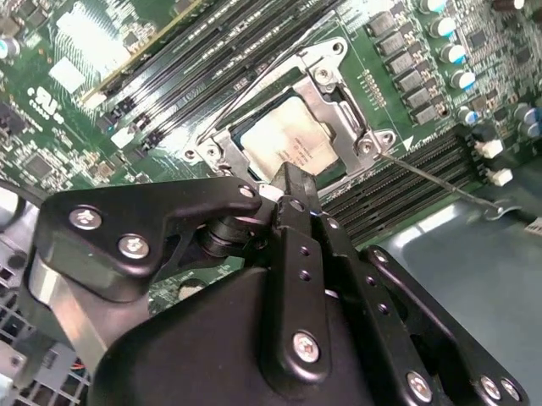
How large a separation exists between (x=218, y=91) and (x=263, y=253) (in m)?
0.098

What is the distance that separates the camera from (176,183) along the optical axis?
0.329 ft

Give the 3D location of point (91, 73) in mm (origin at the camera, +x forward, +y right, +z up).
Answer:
(166, -89, 64)

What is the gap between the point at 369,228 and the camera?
0.215 m

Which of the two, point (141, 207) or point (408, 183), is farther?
point (408, 183)

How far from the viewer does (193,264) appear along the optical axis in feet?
0.353

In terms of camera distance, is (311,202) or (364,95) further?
(364,95)

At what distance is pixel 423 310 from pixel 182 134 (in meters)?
0.142

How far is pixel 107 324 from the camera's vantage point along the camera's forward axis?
66mm

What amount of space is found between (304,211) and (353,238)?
0.100m

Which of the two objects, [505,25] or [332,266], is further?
[505,25]

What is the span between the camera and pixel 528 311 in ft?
0.486

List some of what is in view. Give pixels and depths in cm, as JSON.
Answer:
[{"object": "thin socket lever rod", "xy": [441, 183], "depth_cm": 20.0}, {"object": "cpu", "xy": [284, 144], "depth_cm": 17.9}]

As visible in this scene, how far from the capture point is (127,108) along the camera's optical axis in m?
0.169

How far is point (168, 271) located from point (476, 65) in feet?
0.585

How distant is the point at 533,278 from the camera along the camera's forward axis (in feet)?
0.513

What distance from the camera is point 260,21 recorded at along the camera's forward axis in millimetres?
156

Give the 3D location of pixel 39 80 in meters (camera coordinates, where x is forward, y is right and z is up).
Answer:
(0.167, -0.116, 0.060)
